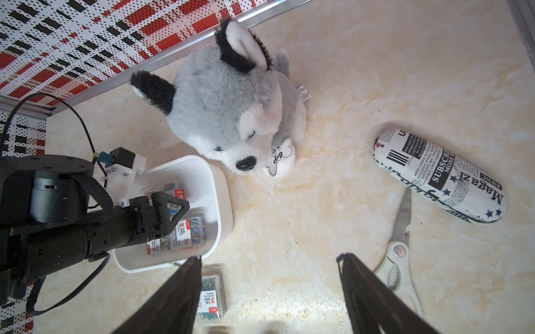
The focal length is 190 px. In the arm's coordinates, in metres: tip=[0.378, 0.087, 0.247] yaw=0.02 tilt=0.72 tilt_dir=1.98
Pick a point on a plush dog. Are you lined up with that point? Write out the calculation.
Plush dog: pixel (231, 106)
Where the gripper would land, going straight down: (314, 224)
Error right in the image: about -0.042 m
Error up in the image: about 0.102 m
Image right, in the arm's axes = (cos(yaw), sin(yaw)) = (cos(0.02), sin(0.02)) = (1.000, 0.020)
Image up, in the arm's axes = (-sin(yaw), cos(yaw)) = (-0.020, 1.000)
Move = error right * image right + error up * image up = -0.042 * (1.000, 0.020) + 0.102 * (-0.020, 1.000) = (-0.044, 0.101) m
Target = tip + move = (0.378, 0.087) + (-0.044, 0.101) = (0.334, 0.188) m
Distance to move = sqrt((-0.044)^2 + 0.101^2) = 0.110 m
Lined up (within 0.02 m)? 0.110 >= 0.02, so no
